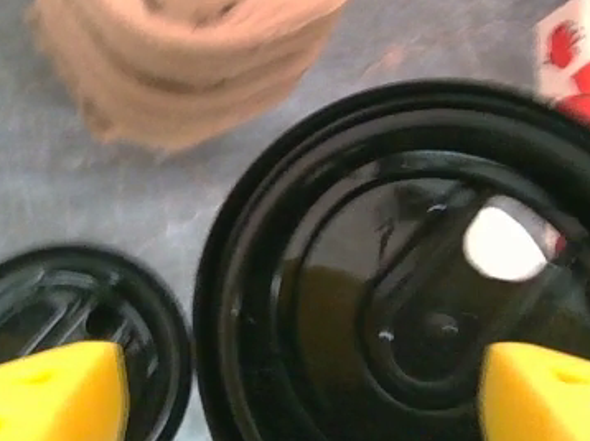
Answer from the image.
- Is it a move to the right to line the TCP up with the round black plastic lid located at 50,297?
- No
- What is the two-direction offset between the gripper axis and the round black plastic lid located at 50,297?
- Left: 95 millimeters and down: 89 millimeters
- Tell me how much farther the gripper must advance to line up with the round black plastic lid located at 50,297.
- 121 millimeters
